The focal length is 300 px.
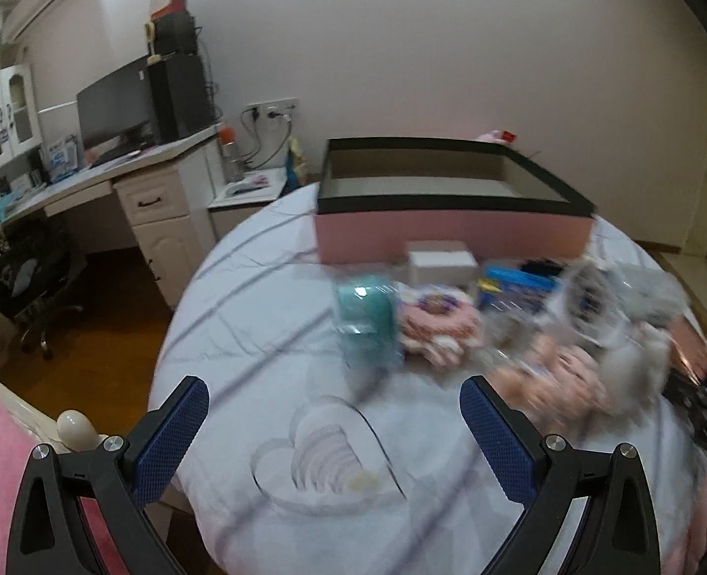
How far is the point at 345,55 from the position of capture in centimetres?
103.2

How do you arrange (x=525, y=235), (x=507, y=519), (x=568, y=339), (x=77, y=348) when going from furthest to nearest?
1. (x=77, y=348)
2. (x=525, y=235)
3. (x=568, y=339)
4. (x=507, y=519)

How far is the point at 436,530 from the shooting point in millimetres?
94

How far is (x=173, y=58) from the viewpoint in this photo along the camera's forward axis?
733 millimetres

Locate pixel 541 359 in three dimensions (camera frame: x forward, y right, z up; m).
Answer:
(0.129, 0.096, -0.035)

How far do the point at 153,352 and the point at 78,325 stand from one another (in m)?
0.699

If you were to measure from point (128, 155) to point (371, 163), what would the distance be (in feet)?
3.759

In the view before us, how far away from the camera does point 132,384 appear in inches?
36.22

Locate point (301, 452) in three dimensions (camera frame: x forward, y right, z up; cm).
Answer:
(12.6, -2.3, -7.7)

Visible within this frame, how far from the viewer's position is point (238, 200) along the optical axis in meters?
1.088

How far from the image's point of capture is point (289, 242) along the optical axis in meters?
0.275

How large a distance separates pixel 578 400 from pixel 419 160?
38.2cm

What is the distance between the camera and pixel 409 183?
15.17 inches

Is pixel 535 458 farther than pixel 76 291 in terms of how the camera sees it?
No

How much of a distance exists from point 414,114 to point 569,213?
1221mm

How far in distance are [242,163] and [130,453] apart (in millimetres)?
1445

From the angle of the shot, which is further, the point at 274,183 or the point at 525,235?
the point at 274,183

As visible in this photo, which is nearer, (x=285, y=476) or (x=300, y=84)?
(x=285, y=476)

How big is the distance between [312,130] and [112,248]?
63.30 inches

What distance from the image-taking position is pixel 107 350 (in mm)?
1045

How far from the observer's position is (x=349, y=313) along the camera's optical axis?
14.8 cm

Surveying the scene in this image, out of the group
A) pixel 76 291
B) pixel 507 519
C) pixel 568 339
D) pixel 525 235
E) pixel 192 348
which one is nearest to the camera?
pixel 507 519

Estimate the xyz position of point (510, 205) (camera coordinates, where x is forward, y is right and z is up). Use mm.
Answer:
(222, 132, 68)
